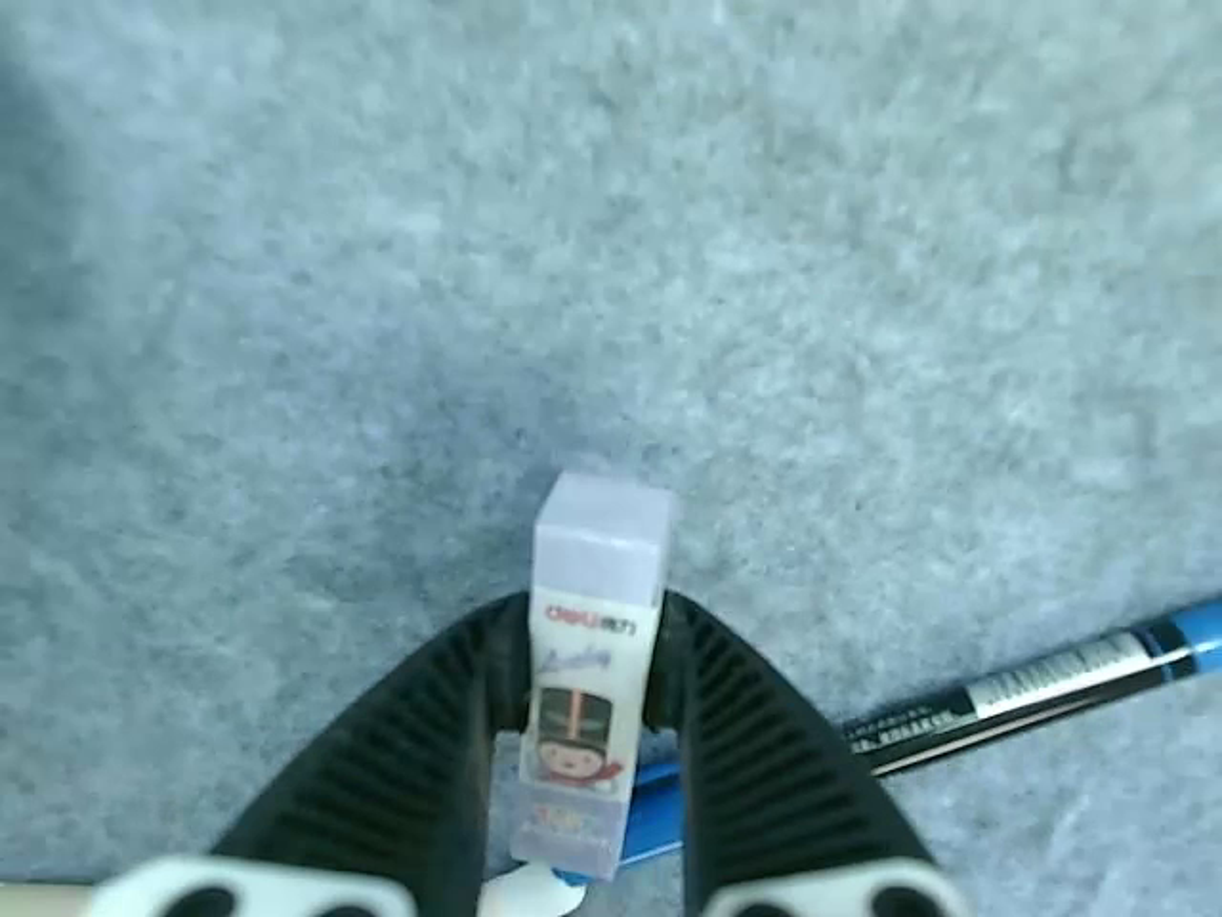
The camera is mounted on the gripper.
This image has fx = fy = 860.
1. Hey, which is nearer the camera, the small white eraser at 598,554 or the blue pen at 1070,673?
the small white eraser
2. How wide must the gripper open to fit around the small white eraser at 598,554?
1.6 centimetres
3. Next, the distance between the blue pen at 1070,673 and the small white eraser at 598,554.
8.5 centimetres
